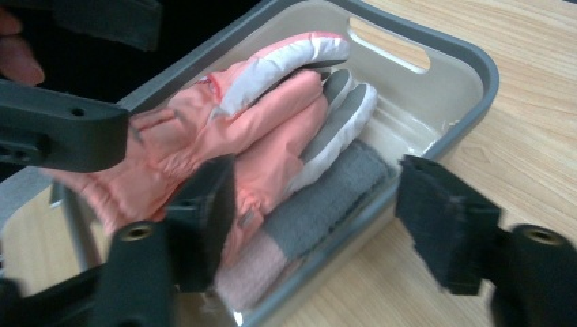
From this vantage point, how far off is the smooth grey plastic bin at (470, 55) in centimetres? 18.0 centimetres
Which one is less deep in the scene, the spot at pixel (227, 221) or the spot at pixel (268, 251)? the spot at pixel (227, 221)
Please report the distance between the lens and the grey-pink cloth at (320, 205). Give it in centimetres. 21.7 centimetres
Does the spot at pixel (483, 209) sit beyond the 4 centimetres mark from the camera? yes
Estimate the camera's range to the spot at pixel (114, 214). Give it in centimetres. 12.9 centimetres
